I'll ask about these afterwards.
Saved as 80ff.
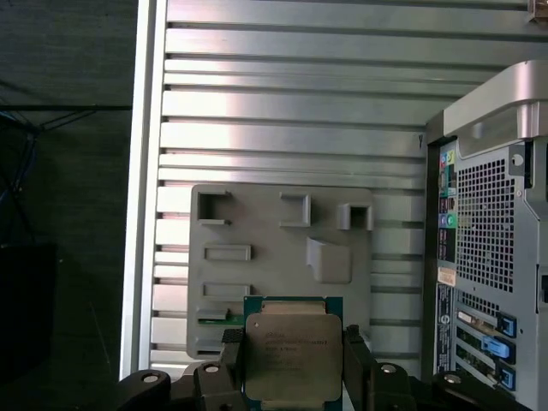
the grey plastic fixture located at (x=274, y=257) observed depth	16.0 inches
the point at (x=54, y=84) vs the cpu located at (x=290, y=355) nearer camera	the cpu located at (x=290, y=355)
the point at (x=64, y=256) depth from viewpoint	49.8 inches
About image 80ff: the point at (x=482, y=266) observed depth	12.2 inches
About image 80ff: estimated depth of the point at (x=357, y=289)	16.0 inches
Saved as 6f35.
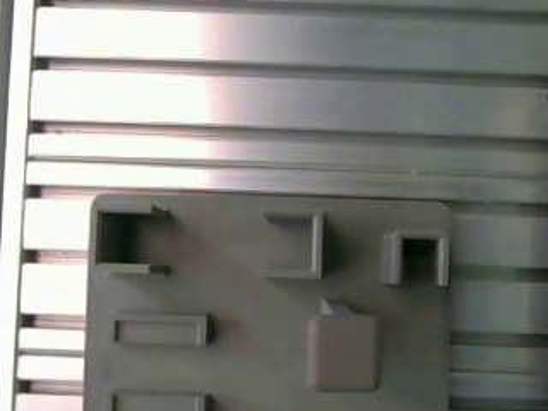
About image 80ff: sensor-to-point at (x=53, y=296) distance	49.0 inches
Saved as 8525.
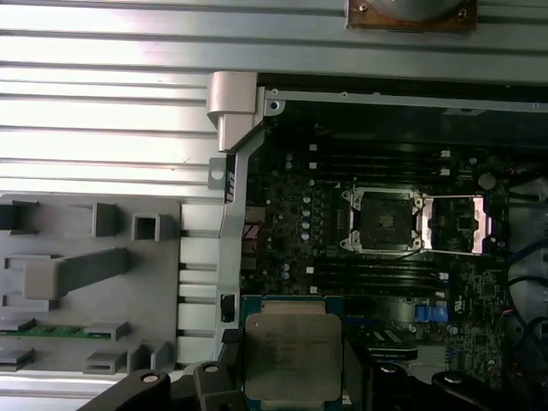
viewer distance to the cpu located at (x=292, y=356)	5.8 inches
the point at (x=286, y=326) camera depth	5.9 inches
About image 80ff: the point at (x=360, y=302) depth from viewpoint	16.0 inches
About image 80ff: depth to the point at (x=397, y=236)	16.3 inches
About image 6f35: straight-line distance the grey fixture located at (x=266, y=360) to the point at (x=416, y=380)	3.6 inches
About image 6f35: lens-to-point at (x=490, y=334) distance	15.9 inches
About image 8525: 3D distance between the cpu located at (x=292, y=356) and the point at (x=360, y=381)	1.5 inches
